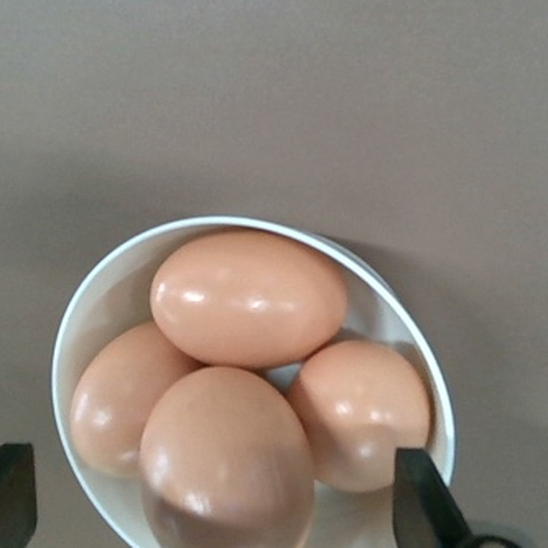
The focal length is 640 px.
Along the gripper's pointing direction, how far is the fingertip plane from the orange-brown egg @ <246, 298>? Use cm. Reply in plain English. Counting only the direction the gripper points, the orange-brown egg @ <246, 298> is ahead of the jaw tips by 1.7 centimeters.
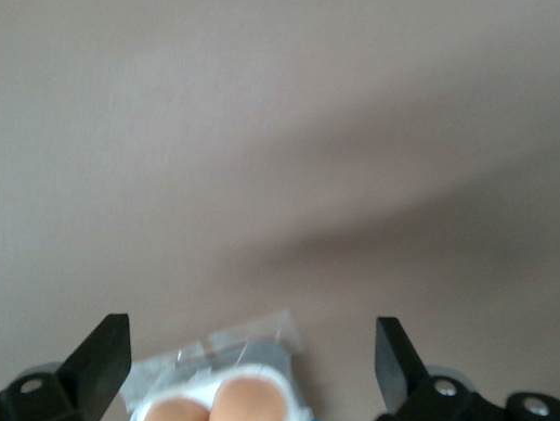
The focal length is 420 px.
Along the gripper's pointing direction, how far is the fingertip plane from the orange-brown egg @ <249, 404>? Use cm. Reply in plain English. Counting only the direction the gripper points, the orange-brown egg @ <249, 404> is ahead of the jaw tips by 6.1 centimeters.
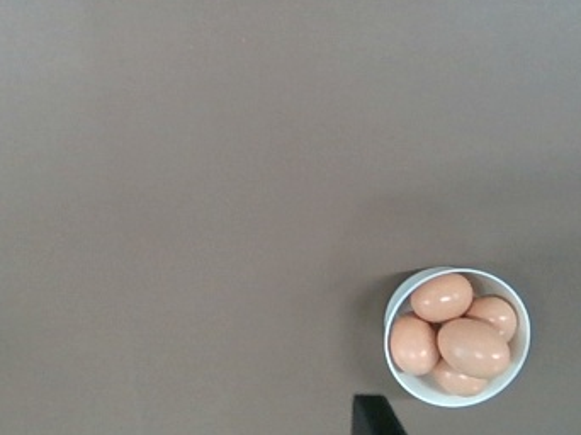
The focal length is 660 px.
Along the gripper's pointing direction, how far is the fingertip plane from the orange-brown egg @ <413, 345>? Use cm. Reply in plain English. Counting only the direction the gripper points, the orange-brown egg @ <413, 345> is ahead of the jaw tips by 35.1 centimeters.
